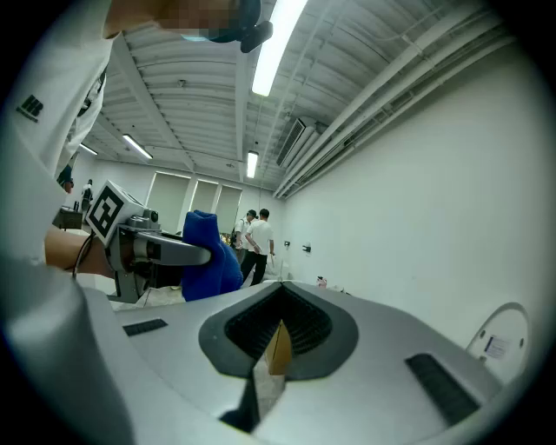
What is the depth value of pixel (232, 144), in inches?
It's about 107 in away.
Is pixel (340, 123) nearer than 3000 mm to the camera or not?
yes
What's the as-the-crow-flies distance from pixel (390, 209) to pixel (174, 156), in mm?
roughly 5541 mm
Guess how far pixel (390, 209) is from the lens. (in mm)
It's 1017 mm away.
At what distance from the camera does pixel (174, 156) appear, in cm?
It's roughly 343 cm from the lens.
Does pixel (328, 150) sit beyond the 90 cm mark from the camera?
yes
